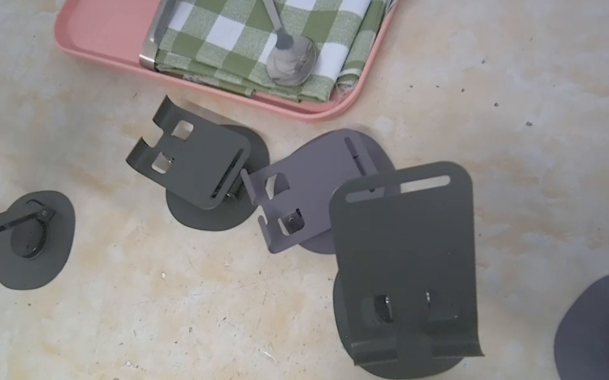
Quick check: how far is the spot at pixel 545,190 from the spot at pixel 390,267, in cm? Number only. 13.6
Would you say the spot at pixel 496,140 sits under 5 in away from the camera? No.
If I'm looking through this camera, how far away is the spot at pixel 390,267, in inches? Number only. 7.4
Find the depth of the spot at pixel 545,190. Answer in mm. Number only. 267
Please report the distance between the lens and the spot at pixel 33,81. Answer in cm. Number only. 39.4
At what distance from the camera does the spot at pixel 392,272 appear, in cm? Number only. 18.8
